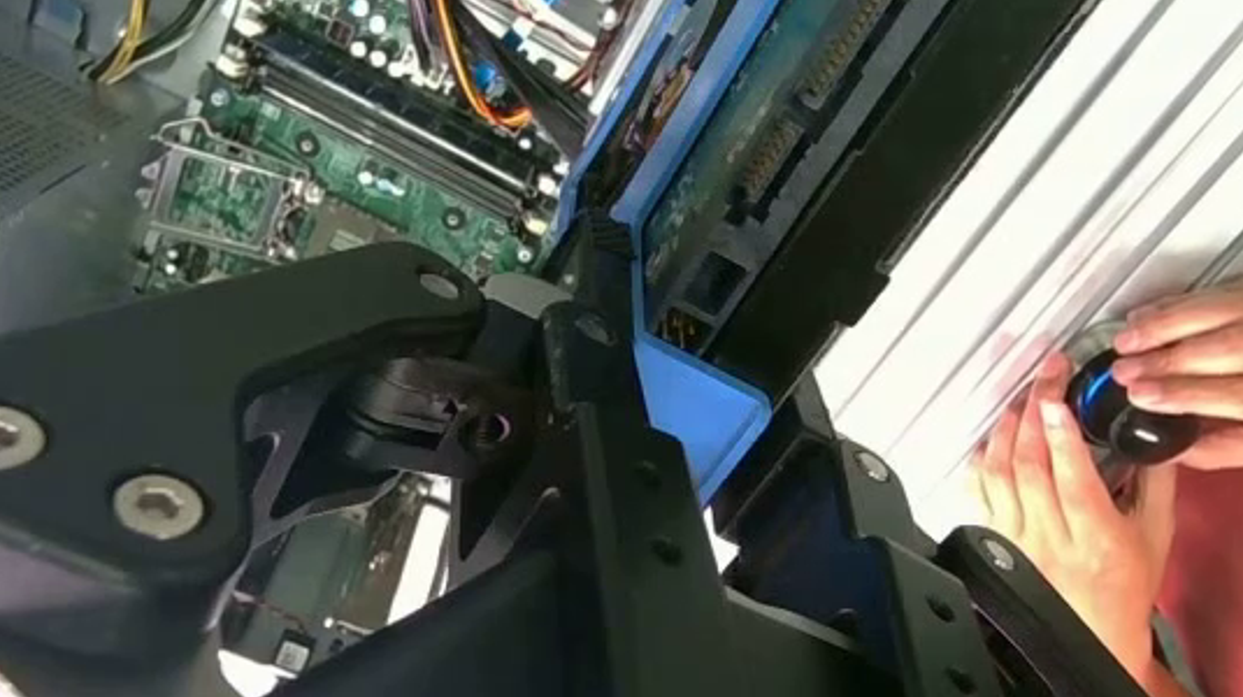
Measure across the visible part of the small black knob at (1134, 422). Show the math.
Actual size: about 6.2 cm
Edge pixels: (1076, 376), (1176, 456)
Size in pixels = sqrt((1176 - 1076)^2 + (456 - 376)^2) = 128 px
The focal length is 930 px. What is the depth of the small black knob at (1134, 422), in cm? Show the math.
Distance = focal length * actual size / size in pixels = 930 * 6.2 / 128 = 45.0 cm
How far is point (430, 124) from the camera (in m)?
0.415
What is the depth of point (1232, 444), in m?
0.463
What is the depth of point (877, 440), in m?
0.530
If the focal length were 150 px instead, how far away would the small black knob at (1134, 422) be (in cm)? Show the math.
Distance = focal length * actual size / size in pixels = 150 * 6.2 / 128 = 7.3 cm
